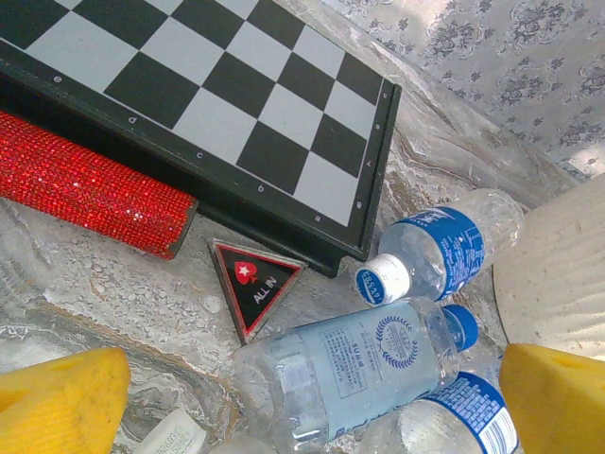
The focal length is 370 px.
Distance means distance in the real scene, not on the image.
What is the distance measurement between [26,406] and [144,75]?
19.6 cm

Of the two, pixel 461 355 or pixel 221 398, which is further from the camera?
pixel 461 355

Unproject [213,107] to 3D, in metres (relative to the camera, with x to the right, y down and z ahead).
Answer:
(-0.058, -0.074, 0.226)

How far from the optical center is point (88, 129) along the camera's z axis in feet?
0.637

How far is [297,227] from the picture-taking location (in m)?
0.223

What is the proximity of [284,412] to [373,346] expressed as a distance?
0.058 meters

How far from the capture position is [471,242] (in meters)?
0.255

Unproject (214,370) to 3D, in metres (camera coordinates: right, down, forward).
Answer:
(-0.053, 0.081, 0.209)

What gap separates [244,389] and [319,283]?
0.088m

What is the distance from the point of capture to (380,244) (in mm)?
277

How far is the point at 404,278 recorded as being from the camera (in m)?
0.237

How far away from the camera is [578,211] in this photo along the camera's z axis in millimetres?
297

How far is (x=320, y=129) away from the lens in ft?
0.861

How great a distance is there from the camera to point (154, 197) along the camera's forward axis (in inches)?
7.55

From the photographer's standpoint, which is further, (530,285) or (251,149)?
(530,285)

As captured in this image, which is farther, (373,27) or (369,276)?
(373,27)

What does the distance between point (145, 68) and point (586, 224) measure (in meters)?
0.333
